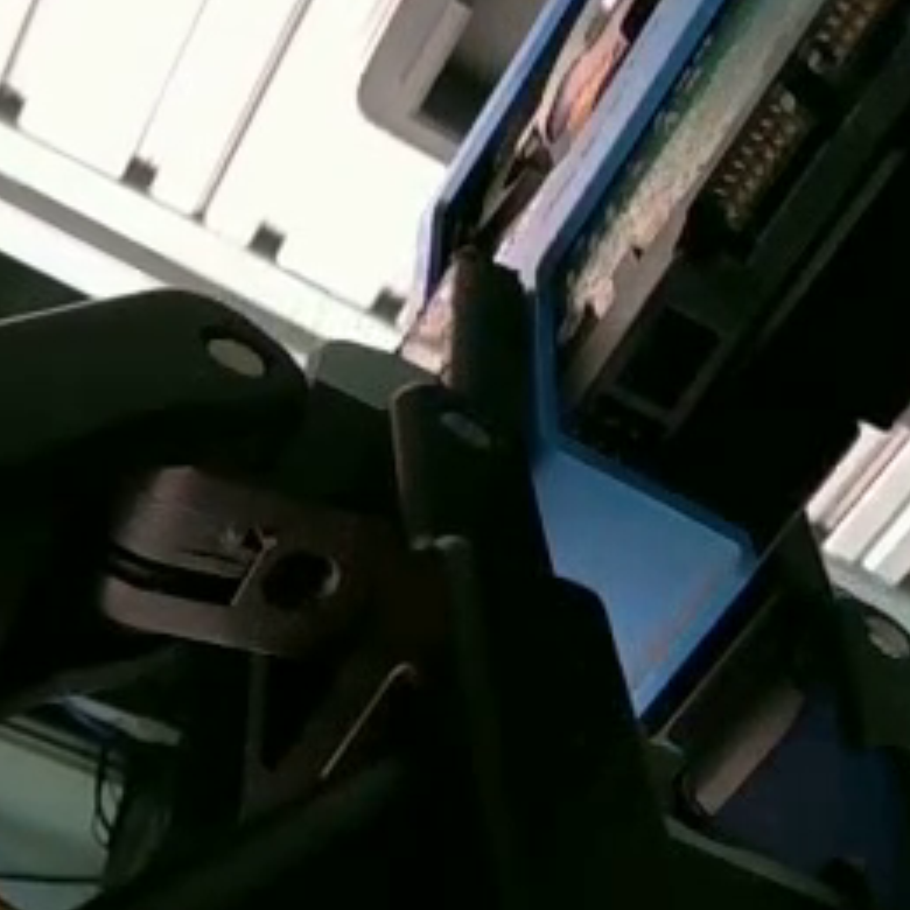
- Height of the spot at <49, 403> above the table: 11.7 in
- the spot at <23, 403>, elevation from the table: 11.8 in
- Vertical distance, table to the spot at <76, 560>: 11.7 in
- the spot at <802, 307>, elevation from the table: 10.4 in
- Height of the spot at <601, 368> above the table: 10.3 in
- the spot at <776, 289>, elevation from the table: 10.4 in
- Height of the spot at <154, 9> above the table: 0.0 in
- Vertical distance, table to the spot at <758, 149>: 10.2 in
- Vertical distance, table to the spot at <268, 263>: 0.0 in
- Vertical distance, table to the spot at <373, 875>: 13.0 in
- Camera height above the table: 15.2 in
